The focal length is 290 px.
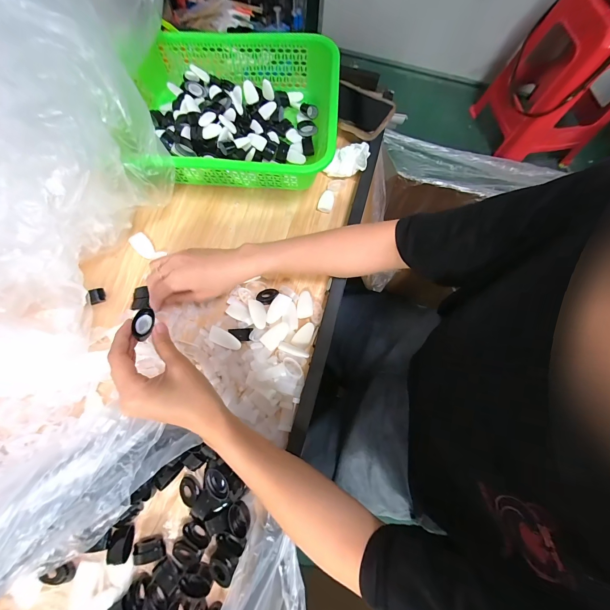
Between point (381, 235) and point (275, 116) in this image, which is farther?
point (275, 116)

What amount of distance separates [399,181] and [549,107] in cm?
99.3

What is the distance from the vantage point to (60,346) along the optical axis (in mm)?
381

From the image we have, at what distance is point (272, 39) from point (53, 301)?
519 millimetres

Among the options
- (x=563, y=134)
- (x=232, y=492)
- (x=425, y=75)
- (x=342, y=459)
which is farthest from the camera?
(x=425, y=75)

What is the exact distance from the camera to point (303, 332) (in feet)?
1.339

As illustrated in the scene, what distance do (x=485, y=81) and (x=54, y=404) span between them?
2.240m

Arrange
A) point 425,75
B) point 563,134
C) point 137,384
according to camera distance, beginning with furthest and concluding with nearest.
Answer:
1. point 425,75
2. point 563,134
3. point 137,384

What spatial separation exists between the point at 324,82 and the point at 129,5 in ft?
0.986

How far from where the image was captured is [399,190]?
63.1cm

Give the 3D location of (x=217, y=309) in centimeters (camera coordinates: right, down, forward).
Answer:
(-12.8, 0.7, 42.1)

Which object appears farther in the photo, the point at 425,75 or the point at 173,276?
the point at 425,75

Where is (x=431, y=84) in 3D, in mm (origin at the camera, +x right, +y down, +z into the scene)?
(720, -1248, 1631)

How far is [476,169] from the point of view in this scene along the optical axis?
641 millimetres

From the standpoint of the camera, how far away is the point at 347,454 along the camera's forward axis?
0.447 meters

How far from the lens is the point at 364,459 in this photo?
1.453 feet

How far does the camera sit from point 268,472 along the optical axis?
28.8cm

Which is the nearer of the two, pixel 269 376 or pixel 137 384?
pixel 137 384

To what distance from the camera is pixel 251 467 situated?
0.945 ft

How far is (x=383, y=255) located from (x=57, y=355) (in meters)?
0.452

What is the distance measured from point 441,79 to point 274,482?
2.064m

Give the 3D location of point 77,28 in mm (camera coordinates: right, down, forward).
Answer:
(-222, -270, 281)

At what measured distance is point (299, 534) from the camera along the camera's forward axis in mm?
286
